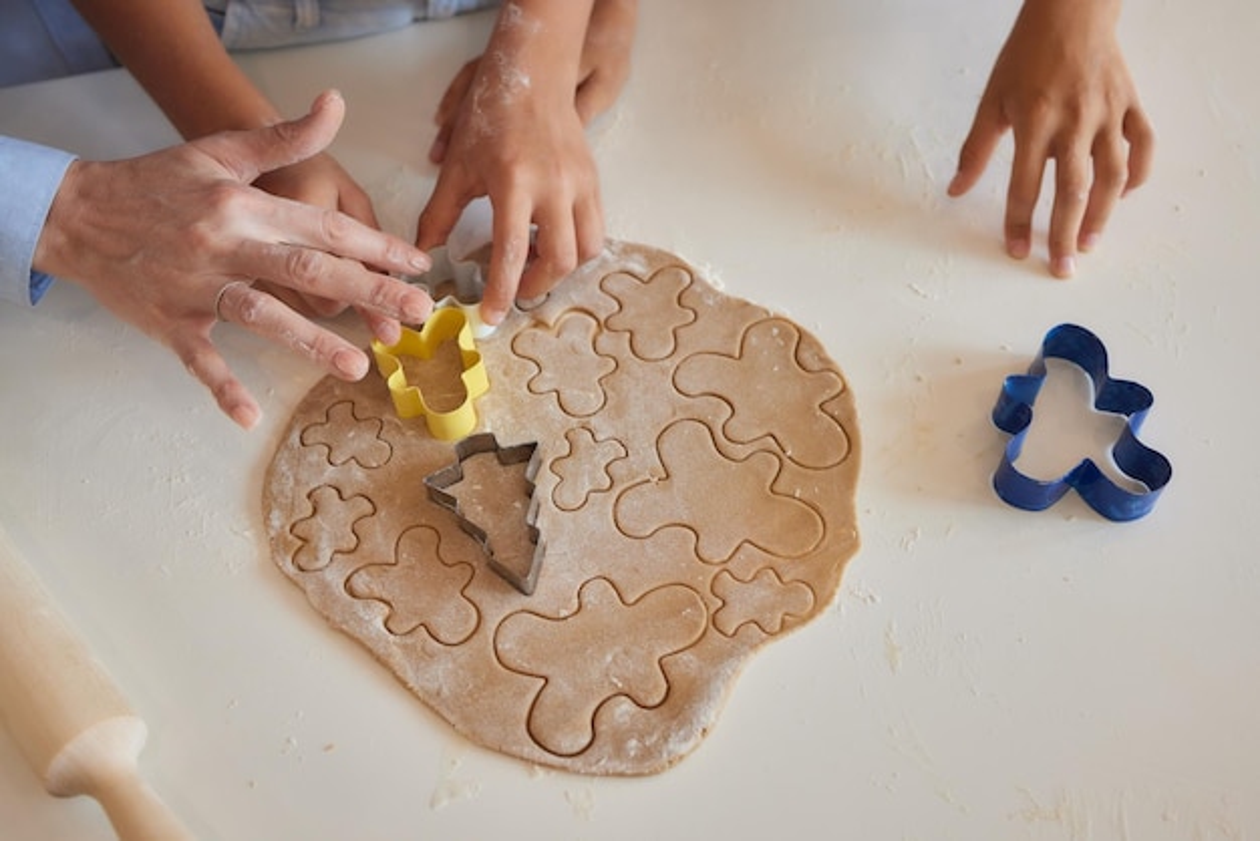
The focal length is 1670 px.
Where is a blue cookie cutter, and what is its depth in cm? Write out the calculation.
Pixel: (1085, 469)
Edge pixels: (1041, 345), (1126, 520)
Size in the image = √((1126 - 1041)² + (520 - 345)²) = 195 px
Physical size ≈ 9.4 cm
Depth = focal length × physical size / size in the image = 1670 × 9.4 / 195 = 80.5 cm
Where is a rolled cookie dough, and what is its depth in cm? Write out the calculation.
Pixel: (618, 518)
Edge pixels: (321, 610), (856, 421)
Size in the image = √((856 - 321)² + (610 - 421)²) = 567 px
Physical size ≈ 27.2 cm
Depth = focal length × physical size / size in the image = 1670 × 27.2 / 567 = 80.1 cm
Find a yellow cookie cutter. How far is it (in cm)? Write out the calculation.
Pixel: (425, 351)
Edge pixels: (425, 322), (449, 439)
Size in the image = √((449 - 425)² + (439 - 322)²) = 119 px
Physical size ≈ 6.0 cm
Depth = focal length × physical size / size in the image = 1670 × 6.0 / 119 = 84.2 cm
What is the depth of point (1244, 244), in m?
0.89
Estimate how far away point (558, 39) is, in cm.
90.8
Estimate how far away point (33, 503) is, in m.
0.83
